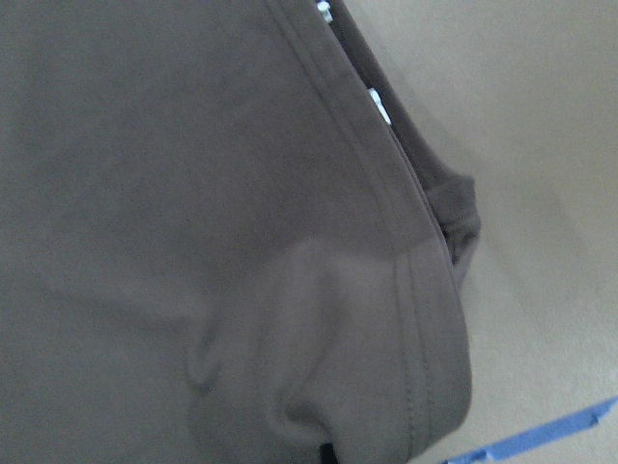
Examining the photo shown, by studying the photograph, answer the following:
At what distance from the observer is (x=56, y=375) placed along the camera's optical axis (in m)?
0.257

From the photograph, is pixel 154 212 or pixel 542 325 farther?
pixel 154 212

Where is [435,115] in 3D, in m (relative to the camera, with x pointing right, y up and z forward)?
(0.062, 0.057, 0.221)

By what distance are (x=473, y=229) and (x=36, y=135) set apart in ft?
0.801

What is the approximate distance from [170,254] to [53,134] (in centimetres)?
9.5

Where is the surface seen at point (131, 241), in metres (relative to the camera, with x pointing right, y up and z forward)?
(-0.099, -0.006, 0.249)

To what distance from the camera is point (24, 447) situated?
10.32 inches

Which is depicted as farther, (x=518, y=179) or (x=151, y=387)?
(x=151, y=387)

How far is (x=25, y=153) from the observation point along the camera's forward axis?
254 millimetres

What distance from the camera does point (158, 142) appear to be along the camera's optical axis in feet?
0.799

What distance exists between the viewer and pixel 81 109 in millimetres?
248

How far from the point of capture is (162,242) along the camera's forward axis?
247 millimetres

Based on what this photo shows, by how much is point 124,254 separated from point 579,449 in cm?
26.1

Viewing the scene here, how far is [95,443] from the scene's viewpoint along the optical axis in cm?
25.6

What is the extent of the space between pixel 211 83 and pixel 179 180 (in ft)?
0.179

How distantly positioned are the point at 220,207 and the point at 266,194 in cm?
2.7

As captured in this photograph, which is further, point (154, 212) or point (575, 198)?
point (154, 212)

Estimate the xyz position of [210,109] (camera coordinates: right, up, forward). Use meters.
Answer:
(-0.053, 0.065, 0.239)

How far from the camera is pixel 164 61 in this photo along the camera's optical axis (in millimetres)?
239

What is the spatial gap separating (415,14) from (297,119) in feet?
0.251

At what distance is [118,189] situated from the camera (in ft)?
0.816
